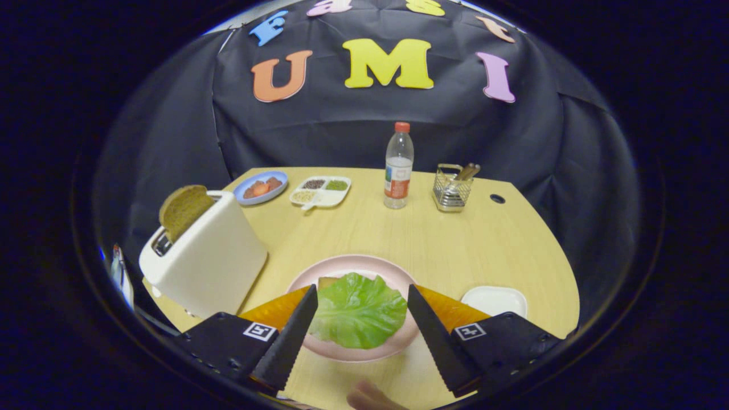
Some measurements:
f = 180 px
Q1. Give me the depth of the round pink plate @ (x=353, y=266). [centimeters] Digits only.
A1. 28.2

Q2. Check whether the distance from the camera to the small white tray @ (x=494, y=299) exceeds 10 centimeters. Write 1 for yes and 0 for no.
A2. 1

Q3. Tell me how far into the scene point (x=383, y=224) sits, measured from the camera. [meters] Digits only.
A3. 0.404

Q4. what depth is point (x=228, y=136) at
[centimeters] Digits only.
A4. 68.3

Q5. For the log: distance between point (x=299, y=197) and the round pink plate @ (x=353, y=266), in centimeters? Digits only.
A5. 27.9

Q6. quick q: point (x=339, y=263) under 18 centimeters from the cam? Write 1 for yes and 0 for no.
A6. 0

